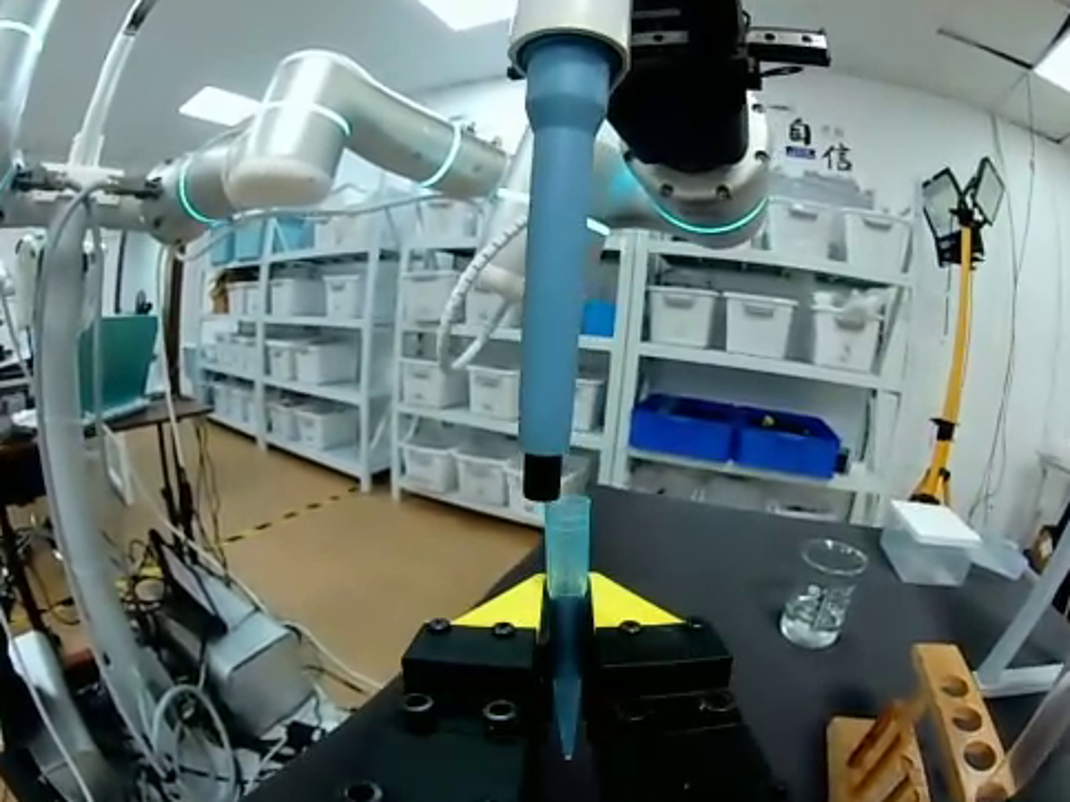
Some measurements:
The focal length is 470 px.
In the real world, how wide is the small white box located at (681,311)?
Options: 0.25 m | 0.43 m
0.25 m
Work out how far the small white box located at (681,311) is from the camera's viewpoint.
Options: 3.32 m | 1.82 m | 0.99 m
1.82 m
